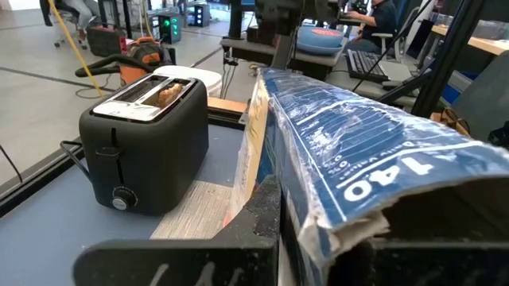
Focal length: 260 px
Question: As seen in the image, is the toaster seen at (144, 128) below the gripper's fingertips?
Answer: No.

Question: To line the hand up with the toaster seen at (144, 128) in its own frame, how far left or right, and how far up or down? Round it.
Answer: You'd move 16 centimetres to the left and 4 centimetres down.

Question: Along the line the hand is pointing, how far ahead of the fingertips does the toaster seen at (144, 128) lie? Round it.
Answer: 24 centimetres forward.

